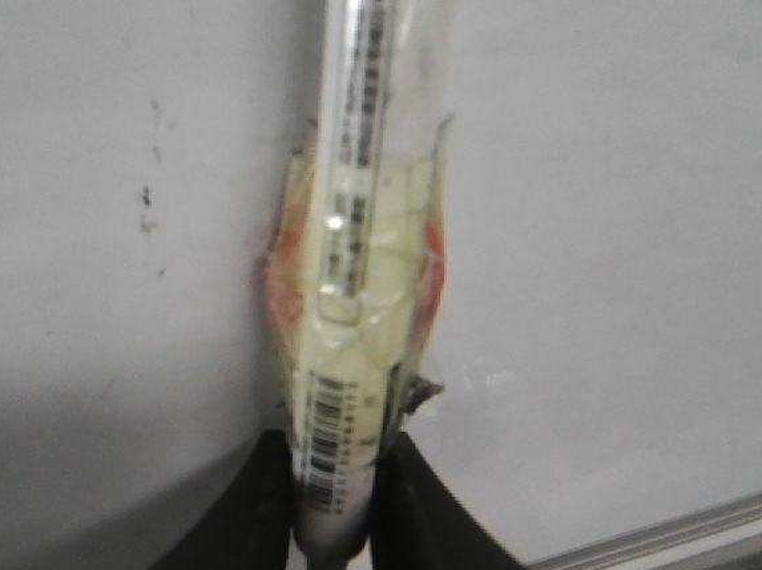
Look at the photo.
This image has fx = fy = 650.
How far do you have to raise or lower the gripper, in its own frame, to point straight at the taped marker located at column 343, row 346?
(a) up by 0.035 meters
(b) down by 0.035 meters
(a) up by 0.035 meters
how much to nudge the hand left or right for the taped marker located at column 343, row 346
Right by 0.001 meters
